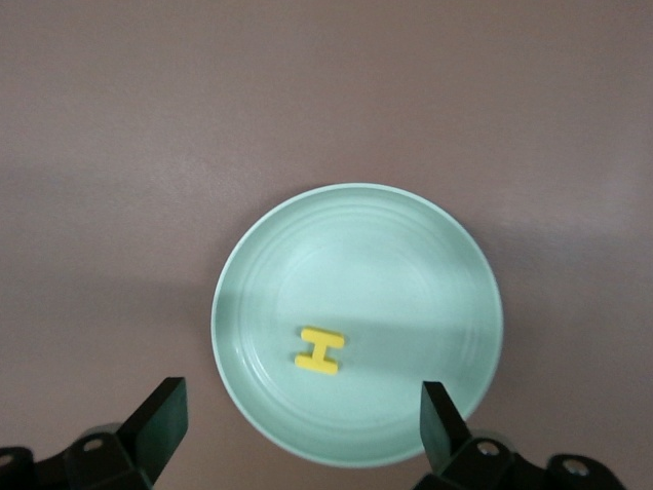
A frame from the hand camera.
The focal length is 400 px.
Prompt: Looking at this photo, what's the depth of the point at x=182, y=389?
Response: 147mm

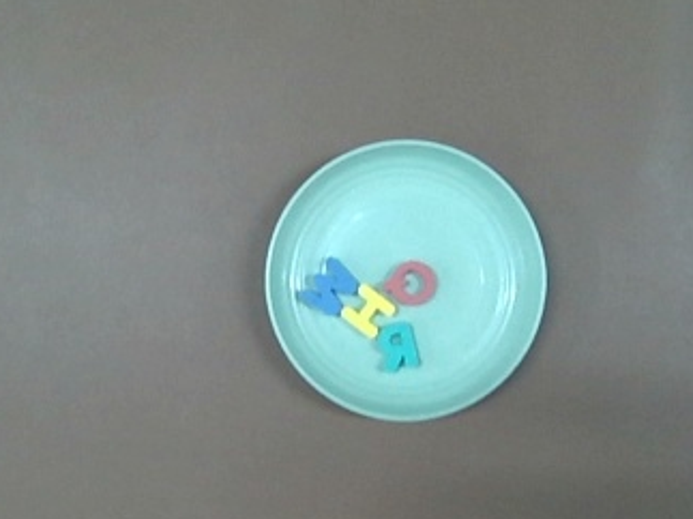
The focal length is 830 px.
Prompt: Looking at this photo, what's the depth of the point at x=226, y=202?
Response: 621mm

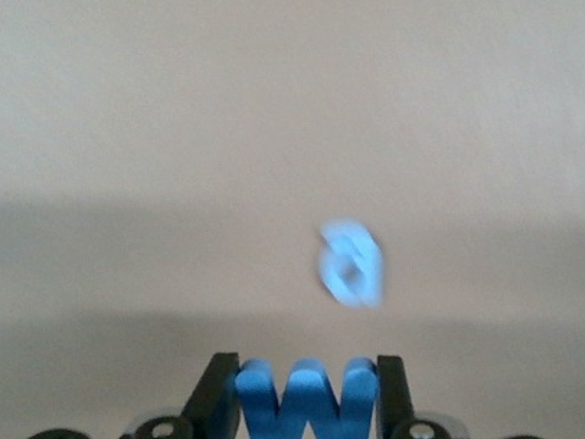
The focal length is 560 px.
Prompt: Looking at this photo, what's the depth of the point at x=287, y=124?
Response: 245mm

